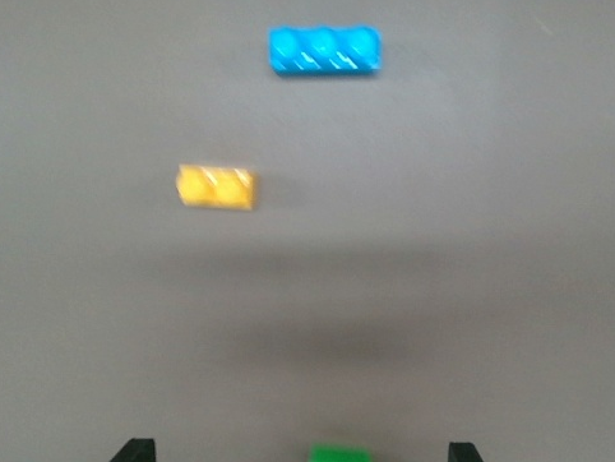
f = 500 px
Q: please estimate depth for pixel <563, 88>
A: 46.2 cm
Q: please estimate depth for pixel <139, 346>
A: 52.4 cm
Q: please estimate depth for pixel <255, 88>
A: 48.1 cm
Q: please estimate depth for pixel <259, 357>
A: 51.7 cm
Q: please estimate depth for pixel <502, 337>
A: 49.8 cm
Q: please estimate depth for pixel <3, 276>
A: 52.1 cm
